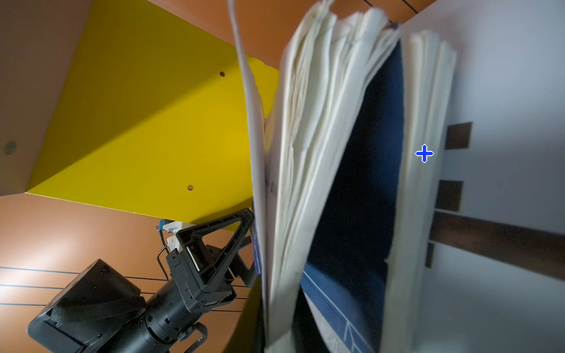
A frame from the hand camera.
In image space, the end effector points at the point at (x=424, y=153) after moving up.
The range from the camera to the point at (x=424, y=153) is 8 cm.
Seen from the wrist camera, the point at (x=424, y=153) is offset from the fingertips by 6 cm right.
